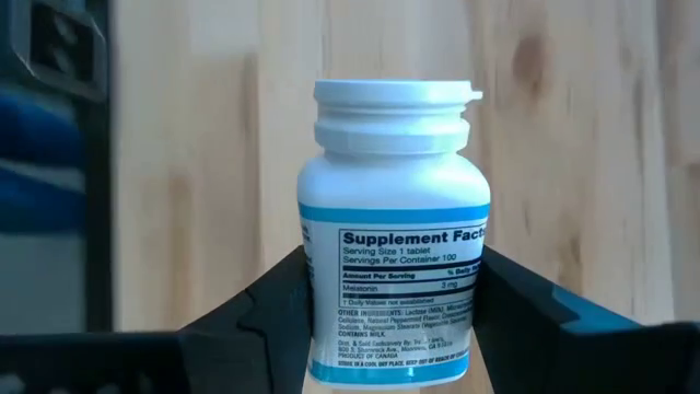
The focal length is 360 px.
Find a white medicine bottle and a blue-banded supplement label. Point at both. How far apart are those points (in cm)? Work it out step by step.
White medicine bottle: pixel (395, 195), depth: about 8.0 cm
Blue-banded supplement label: pixel (395, 257), depth: about 8.3 cm
Gap in the image plane: about 1.5 cm
Depth gap = 8.3 - 8.0 = 0.3 cm
Straight-line distance = sqrt(gap in the image plane^2 + depth gap^2) = sqrt(1.5^2 + 0.3^2) = 1.5 cm
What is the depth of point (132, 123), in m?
0.215
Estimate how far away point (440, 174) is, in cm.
8.2
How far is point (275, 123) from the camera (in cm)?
20.6
